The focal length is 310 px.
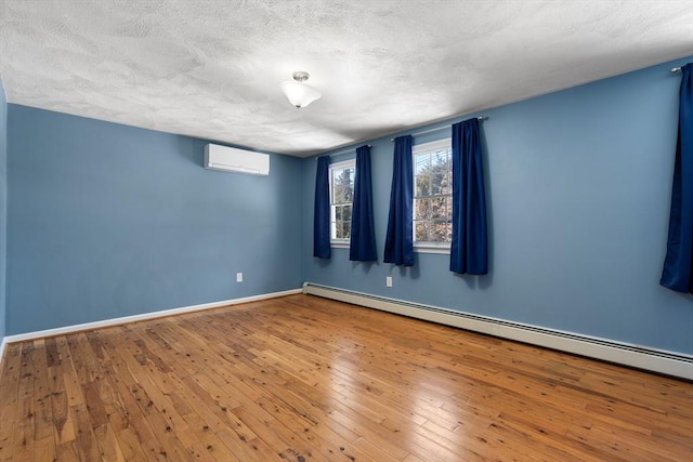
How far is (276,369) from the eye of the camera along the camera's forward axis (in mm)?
2471

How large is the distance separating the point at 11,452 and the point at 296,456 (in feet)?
4.65

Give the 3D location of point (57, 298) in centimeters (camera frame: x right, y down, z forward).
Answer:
(-307, 71, 331)

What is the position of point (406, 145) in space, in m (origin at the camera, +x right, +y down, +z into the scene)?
(0.77, -1.10, 3.99)

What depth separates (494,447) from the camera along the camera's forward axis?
1.57 meters

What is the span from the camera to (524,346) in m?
2.95

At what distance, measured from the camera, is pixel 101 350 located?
114 inches

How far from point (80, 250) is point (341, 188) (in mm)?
3469

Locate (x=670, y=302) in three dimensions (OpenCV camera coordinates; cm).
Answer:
(247, 54, 237)

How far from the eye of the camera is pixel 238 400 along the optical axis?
79.4 inches

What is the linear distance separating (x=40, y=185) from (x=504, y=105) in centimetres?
488

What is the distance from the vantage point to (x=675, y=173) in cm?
232

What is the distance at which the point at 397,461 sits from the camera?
1470mm

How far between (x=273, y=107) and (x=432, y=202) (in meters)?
2.17

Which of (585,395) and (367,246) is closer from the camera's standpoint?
(585,395)

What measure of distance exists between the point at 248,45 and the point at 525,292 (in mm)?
3226

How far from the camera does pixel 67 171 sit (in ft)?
11.1

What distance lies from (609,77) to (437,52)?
160cm

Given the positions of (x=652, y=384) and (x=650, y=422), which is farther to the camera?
(x=652, y=384)

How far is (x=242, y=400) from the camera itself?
2.02 metres

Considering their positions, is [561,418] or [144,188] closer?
[561,418]

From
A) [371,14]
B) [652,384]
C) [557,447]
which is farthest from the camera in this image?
[652,384]

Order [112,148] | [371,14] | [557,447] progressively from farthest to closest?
[112,148]
[371,14]
[557,447]
